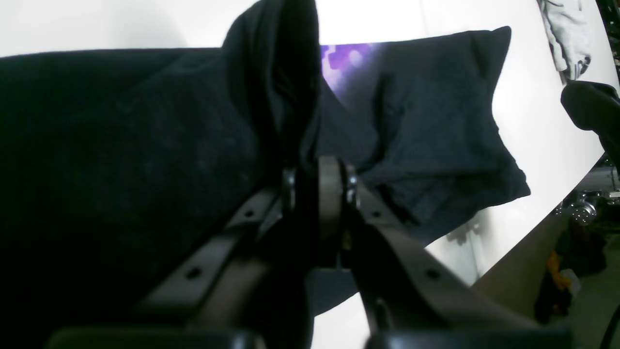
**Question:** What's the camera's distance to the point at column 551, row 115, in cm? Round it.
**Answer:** 45 cm

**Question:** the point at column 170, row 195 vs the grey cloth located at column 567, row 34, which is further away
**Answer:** the grey cloth located at column 567, row 34

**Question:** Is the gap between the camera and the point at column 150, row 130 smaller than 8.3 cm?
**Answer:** no

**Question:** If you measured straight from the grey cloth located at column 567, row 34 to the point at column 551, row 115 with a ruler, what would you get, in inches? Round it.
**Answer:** 7 in

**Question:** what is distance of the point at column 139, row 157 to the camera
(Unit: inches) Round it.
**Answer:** 5 in

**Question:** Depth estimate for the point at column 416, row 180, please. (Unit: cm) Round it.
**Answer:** 23 cm

